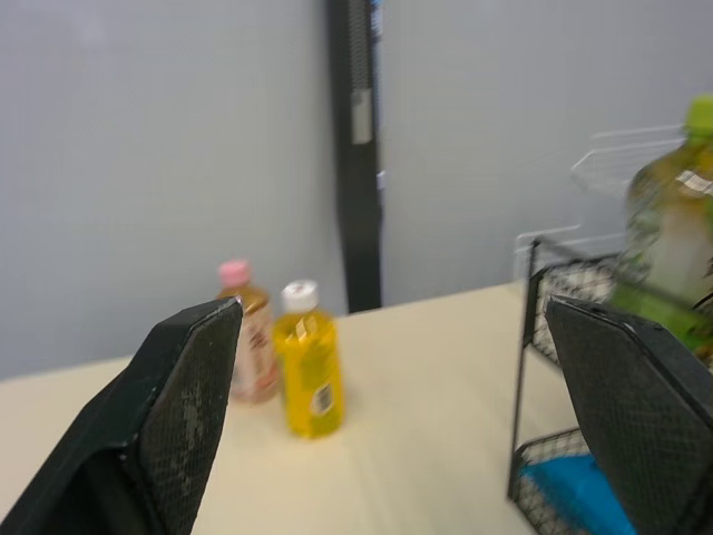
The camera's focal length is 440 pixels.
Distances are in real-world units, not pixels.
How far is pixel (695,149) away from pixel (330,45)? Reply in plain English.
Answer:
The distance is about 49.9 cm.
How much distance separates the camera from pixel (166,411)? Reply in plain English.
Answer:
6.3 cm or so.
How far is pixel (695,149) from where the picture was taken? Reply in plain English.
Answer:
24.7 cm.
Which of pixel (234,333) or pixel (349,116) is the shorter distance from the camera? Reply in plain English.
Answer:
The closer one is pixel (234,333).
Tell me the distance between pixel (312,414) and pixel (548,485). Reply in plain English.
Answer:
Close to 20.7 cm.
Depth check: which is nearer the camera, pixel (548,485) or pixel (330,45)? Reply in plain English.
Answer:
Closer: pixel (548,485)
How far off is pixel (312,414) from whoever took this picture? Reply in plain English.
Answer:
Maybe 41.3 cm.
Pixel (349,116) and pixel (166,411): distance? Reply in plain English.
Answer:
That's roughly 64.4 cm.
